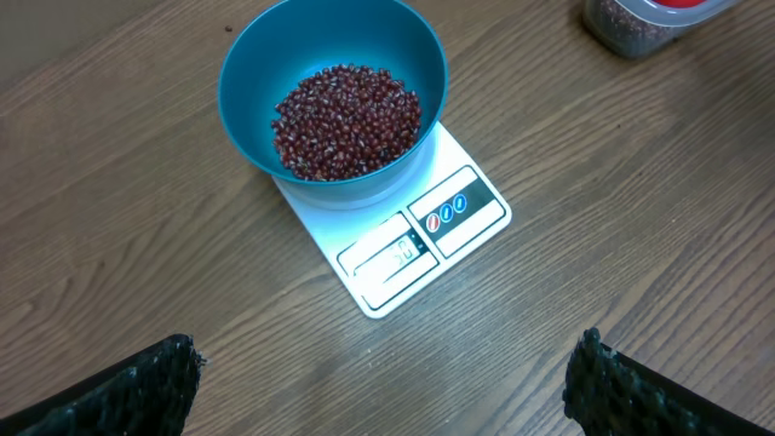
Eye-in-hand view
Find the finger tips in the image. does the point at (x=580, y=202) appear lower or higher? The point at (x=580, y=202) is higher in the image.
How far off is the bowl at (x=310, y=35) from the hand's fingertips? Looks like 312 millimeters.
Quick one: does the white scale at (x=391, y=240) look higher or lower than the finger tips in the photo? The white scale at (x=391, y=240) is higher in the photo.
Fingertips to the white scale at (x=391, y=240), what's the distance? 235 millimeters.
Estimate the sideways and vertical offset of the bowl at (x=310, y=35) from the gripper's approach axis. The sideways and vertical offset from the gripper's axis to the bowl at (x=310, y=35) is 67 millimeters left and 66 millimeters up.
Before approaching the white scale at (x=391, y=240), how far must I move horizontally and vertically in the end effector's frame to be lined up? It's 3 millimeters right and 89 millimeters down in the gripper's frame.
